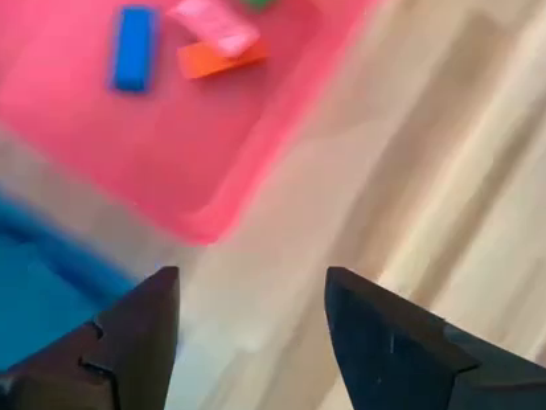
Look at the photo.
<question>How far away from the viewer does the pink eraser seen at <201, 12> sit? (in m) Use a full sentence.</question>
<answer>In camera coordinates, the pink eraser seen at <201, 12> has a depth of 0.255 m.</answer>
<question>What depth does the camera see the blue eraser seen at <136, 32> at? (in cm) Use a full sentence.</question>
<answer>From the lens, the blue eraser seen at <136, 32> is about 25.3 cm away.</answer>
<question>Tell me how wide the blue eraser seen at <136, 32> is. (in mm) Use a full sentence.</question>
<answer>The blue eraser seen at <136, 32> measures 20 mm across.</answer>
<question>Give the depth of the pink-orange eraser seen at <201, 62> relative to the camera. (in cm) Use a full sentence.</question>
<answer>Measured from the camera, the pink-orange eraser seen at <201, 62> is 25.8 cm away.</answer>
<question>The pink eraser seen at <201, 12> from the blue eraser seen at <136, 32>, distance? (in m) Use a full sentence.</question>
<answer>The 3D distance between the pink eraser seen at <201, 12> and the blue eraser seen at <136, 32> comes to 0.040 m.</answer>
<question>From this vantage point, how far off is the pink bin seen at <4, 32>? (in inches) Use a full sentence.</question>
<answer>Seen from the camera, the pink bin seen at <4, 32> lies at a depth of 10.0 in.</answer>
